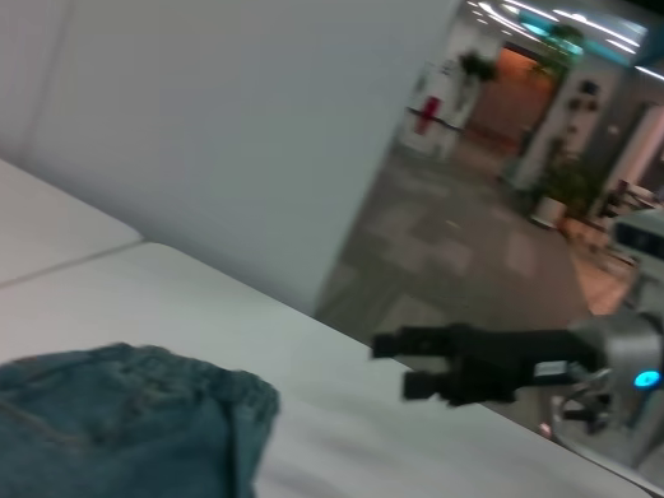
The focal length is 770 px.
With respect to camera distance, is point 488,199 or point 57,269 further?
point 488,199

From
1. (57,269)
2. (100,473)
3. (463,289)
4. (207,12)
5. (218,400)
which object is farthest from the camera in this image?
(463,289)

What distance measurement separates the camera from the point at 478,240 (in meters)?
4.84

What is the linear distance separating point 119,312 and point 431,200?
485.5 centimetres

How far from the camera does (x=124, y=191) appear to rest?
894 mm

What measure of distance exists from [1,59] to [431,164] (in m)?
5.57

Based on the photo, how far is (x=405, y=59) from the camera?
0.79 m

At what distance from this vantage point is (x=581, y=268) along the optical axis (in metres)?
5.30

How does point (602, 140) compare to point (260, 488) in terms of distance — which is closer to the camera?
point (260, 488)

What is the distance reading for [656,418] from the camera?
79.72 inches

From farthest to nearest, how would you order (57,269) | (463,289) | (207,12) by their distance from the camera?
(463,289) → (207,12) → (57,269)

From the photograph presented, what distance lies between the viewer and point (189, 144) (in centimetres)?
86.4

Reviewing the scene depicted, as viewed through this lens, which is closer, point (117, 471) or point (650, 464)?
point (117, 471)

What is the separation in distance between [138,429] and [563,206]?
5.75m

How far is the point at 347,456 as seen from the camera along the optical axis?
1.936 feet

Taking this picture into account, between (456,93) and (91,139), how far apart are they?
5.56 meters

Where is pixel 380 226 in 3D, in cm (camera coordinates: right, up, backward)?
(26.4, 12.5, -423.0)

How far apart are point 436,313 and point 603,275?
8.285 feet

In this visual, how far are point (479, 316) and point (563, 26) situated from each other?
3210 mm

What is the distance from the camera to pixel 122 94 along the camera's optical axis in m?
0.87

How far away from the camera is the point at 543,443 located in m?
0.77

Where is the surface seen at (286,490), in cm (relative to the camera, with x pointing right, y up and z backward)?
(-3.1, -16.2, -51.7)

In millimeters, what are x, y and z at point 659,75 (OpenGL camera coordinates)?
(2278, 1208, -5538)
